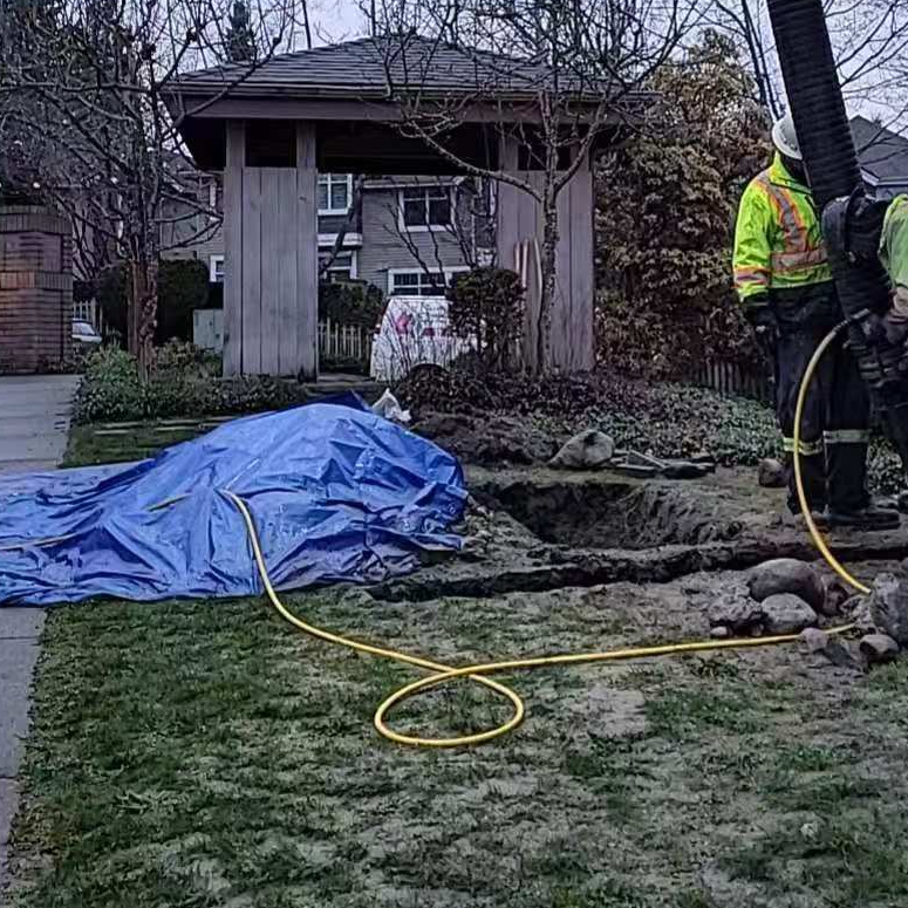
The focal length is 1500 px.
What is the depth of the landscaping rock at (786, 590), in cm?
575.8
